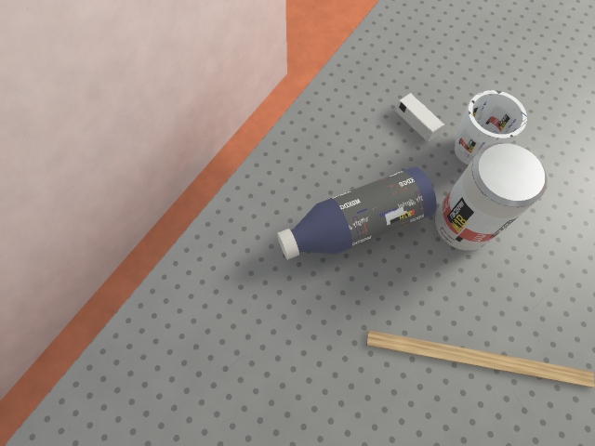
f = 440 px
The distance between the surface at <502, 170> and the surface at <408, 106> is 18.4cm.
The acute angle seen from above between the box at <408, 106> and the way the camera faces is 38 deg.
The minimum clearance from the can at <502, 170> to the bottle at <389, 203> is 0.8cm.
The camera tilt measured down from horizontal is 67 deg.
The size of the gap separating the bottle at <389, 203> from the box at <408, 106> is 6.7cm.
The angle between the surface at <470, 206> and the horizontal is 90 deg.
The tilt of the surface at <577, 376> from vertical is 90 deg.
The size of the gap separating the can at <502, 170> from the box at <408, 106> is 8.1cm.
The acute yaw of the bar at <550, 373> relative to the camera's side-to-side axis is 10 deg.
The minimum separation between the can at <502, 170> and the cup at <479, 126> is 3.8cm.
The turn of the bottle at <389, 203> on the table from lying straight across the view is 23 deg.
